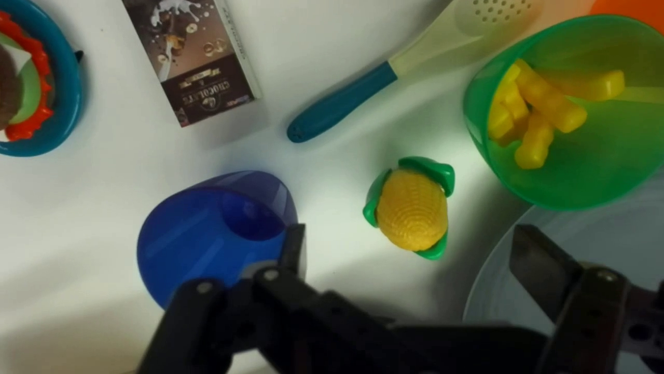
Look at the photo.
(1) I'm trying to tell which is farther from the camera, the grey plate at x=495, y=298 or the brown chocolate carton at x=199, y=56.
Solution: grey plate
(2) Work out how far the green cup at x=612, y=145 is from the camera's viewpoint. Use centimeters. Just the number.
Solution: 17.3
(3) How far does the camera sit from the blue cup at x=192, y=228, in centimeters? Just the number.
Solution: 22.6
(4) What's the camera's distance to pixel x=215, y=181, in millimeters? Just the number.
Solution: 199
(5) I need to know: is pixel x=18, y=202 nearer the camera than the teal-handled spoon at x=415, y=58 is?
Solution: No.
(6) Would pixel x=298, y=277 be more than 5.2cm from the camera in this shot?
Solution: Yes.
